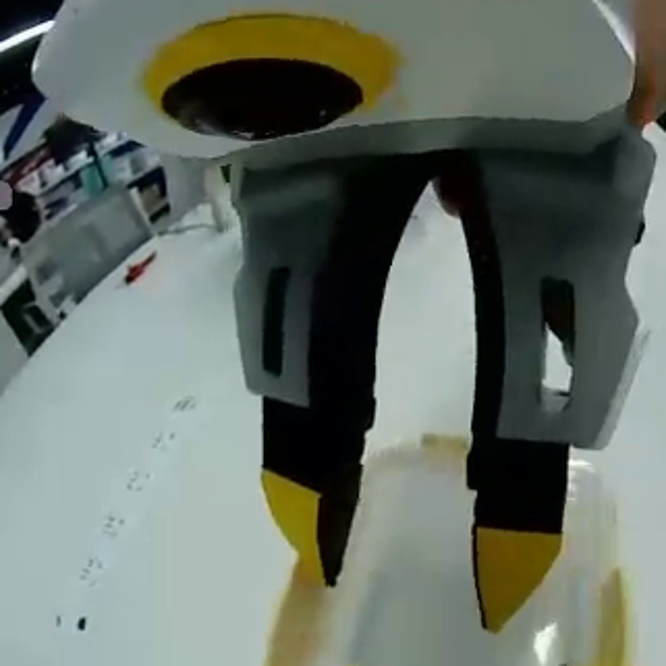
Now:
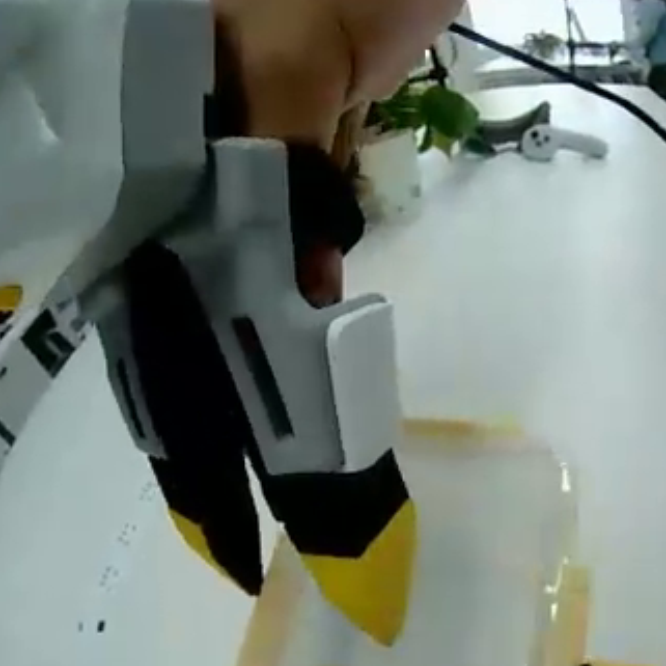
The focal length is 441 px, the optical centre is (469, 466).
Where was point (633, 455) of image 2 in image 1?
[644, 481]
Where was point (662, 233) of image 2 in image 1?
out of view
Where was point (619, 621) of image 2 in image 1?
[632, 635]
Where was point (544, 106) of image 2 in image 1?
hidden
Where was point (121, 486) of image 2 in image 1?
[108, 474]
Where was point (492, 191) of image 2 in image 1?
hidden
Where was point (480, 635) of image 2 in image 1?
[501, 647]
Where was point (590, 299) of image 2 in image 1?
hidden
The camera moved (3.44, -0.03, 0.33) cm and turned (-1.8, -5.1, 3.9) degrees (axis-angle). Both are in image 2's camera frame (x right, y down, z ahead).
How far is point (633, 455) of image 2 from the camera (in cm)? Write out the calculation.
Same point in image 1: (644, 481)
Lens distortion: too large to triangulate
Depth ≈ 23.8 cm
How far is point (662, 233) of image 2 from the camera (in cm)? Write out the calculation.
Same point in image 1: out of view, so can't triangulate
Depth ≈ 37.1 cm
